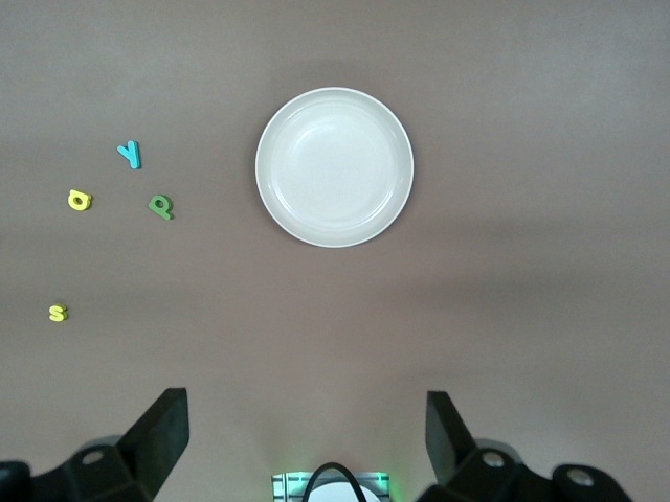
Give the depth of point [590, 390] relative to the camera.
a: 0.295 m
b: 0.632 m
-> b
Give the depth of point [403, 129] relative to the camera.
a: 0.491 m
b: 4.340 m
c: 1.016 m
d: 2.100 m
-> a
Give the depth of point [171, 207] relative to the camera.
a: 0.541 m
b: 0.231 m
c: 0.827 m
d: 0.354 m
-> a
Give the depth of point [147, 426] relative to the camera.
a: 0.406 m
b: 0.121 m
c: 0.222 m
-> b
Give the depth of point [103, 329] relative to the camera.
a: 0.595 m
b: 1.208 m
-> a
